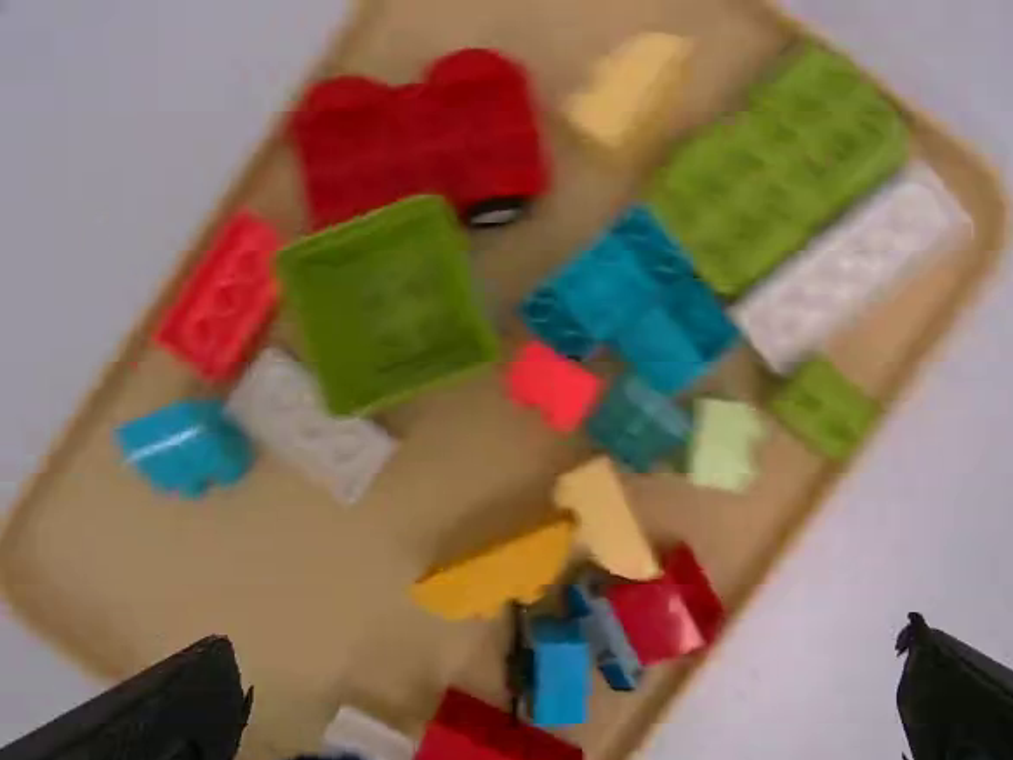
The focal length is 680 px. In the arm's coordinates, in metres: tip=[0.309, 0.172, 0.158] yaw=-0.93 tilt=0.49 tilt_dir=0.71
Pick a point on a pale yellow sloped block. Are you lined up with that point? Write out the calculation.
Pale yellow sloped block: at (605, 519)
Spot straight below the gripper: (586, 532)
Gap right in the image ≈ 0.007 m
Gap up in the image ≈ 0.005 m
Image right, in the arm's axes = (cos(yaw), sin(yaw)) = (cos(-0.93), sin(-0.93)) = (0.598, -0.802)
Image up, in the arm's axes = (-sin(yaw), cos(yaw)) = (0.802, 0.598)
Move = gap right * image right + gap up * image up = 0.007 * (0.598, -0.802) + 0.005 * (0.802, 0.598) = (0.008, -0.003) m
Target = tip + move = (0.309, 0.172) + (0.008, -0.003) = (0.317, 0.169) m
Distance to move = sqrt(0.008^2 + (-0.003)^2) = 0.009 m
Lined up (within 0.02 m)? 0.009 < 0.02, so yes
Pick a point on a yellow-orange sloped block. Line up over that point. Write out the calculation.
Yellow-orange sloped block: at (497, 573)
Spot straight below the gripper: (586, 532)
Gap right in the image ≈ -0.032 m
Gap up in the image ≈ -0.015 m
Image right, in the arm's axes = (cos(yaw), sin(yaw)) = (cos(-0.93), sin(-0.93)) = (0.598, -0.802)
Image up, in the arm's axes = (-sin(yaw), cos(yaw)) = (0.802, 0.598)
Move = gap right * image right + gap up * image up = -0.032 * (0.598, -0.802) + (-0.015) * (0.802, 0.598) = (-0.031, 0.017) m
Target = tip + move = (0.309, 0.172) + (-0.031, 0.017) = (0.278, 0.189) m
Distance to move = sqrt((-0.031)^2 + 0.017^2) = 0.035 m
Lined up to begin with (within 0.02 m)? 0.035 >= 0.02, so no
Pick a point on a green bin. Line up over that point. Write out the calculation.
Green bin: at (384, 305)
Spot straight below the gripper: (586, 532)
Gap right in the image ≈ -0.071 m
Gap up in the image ≈ 0.082 m
Image right, in the arm's axes = (cos(yaw), sin(yaw)) = (cos(-0.93), sin(-0.93)) = (0.598, -0.802)
Image up, in the arm's axes = (-sin(yaw), cos(yaw)) = (0.802, 0.598)
Move = gap right * image right + gap up * image up = -0.071 * (0.598, -0.802) + 0.082 * (0.802, 0.598) = (0.023, 0.106) m
Target = tip + move = (0.309, 0.172) + (0.023, 0.106) = (0.332, 0.278) m
Distance to move = sqrt(0.023^2 + 0.106^2) = 0.108 m
Lined up to begin with (within 0.02 m)? 0.108 >= 0.02, so no
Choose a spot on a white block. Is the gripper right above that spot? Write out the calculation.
White block: at (854, 261)
Spot straight below the gripper: (586, 532)
Gap right in the image ≈ 0.103 m
Gap up in the image ≈ 0.101 m
Image right, in the arm's axes = (cos(yaw), sin(yaw)) = (cos(-0.93), sin(-0.93)) = (0.598, -0.802)
Image up, in the arm's axes = (-sin(yaw), cos(yaw)) = (0.802, 0.598)
Move = gap right * image right + gap up * image up = 0.103 * (0.598, -0.802) + 0.101 * (0.802, 0.598) = (0.143, -0.022) m
Target = tip + move = (0.309, 0.172) + (0.143, -0.022) = (0.452, 0.150) m
Distance to move = sqrt(0.143^2 + (-0.022)^2) = 0.145 m
Lined up (within 0.02 m)? 0.145 >= 0.02, so no
